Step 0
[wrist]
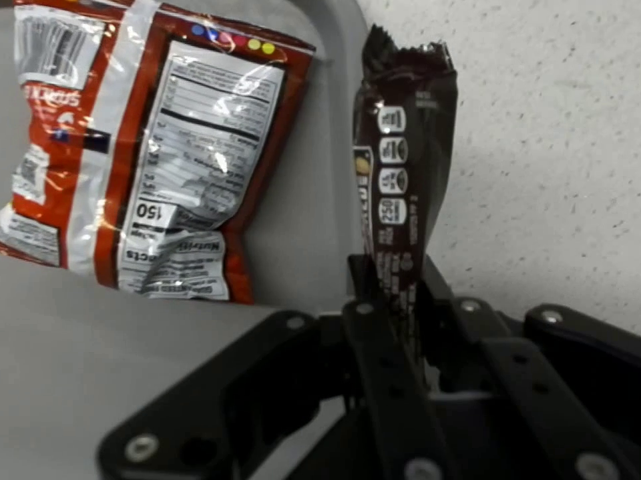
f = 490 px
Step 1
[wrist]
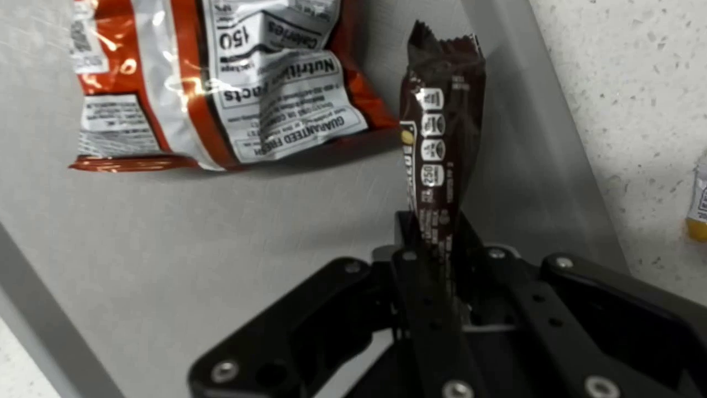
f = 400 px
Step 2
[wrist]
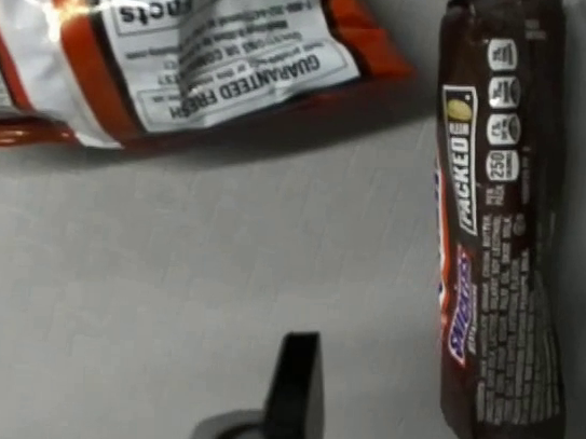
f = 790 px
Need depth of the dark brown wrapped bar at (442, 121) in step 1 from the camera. 4.9 inches
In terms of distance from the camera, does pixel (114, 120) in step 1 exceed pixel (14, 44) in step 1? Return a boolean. false
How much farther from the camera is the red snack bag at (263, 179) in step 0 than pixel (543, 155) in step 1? 2.4 inches
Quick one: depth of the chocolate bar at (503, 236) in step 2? 7.4 inches
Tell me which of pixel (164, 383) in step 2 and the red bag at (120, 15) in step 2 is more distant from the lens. pixel (164, 383) in step 2
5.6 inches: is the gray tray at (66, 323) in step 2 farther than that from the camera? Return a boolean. true
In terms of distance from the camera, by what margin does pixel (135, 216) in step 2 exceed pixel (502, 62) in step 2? 2.4 inches
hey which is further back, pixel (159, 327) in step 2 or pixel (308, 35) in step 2 pixel (159, 327) in step 2
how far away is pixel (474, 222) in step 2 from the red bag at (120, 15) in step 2 3.6 inches
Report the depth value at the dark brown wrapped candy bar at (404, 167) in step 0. 5.0 inches
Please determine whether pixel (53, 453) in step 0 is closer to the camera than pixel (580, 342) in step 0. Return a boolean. false
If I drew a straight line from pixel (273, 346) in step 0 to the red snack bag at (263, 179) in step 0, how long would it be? 5.5 inches
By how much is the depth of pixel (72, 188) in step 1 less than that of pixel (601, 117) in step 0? 1.3 inches
